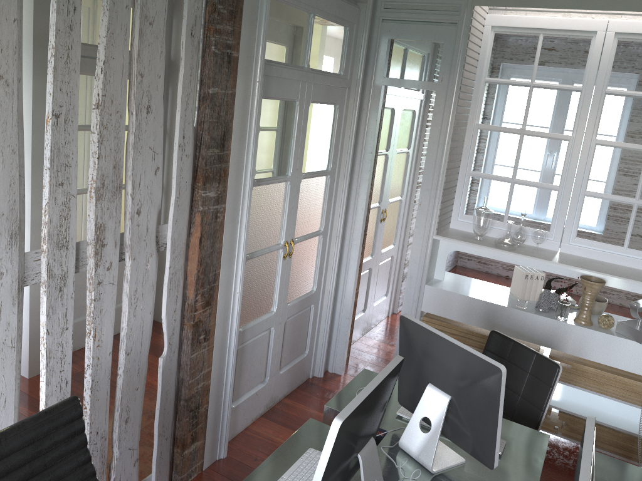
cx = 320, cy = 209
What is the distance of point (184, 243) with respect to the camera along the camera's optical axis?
252cm

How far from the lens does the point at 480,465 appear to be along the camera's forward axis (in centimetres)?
209

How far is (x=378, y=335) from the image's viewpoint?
194 inches

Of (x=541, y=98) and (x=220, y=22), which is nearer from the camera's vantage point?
(x=220, y=22)

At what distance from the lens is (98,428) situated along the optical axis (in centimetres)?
227

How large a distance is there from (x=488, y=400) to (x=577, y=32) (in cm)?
255

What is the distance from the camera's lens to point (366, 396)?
1.56 m

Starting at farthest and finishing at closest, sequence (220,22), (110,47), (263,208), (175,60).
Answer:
(175,60)
(263,208)
(220,22)
(110,47)

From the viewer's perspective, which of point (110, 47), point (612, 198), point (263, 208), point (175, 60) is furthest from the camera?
point (175, 60)

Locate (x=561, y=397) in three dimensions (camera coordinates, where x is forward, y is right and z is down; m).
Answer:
(3.57, 1.55, 1.21)

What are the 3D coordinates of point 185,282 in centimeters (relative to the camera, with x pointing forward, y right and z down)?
(260, -63, 34)

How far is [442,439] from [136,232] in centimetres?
149

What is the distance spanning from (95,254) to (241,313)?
1157 millimetres

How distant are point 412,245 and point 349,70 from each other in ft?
4.05

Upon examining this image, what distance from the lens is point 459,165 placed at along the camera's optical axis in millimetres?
3854

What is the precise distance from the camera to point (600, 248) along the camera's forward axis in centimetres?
351

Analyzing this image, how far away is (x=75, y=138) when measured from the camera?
1900 mm

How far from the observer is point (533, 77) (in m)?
3.59

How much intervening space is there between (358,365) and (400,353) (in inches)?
86.1

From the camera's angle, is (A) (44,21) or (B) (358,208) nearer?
(A) (44,21)

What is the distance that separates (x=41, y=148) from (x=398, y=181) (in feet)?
9.37

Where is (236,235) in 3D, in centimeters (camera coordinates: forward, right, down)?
(278, -43, 13)

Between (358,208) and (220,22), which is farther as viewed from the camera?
(358,208)
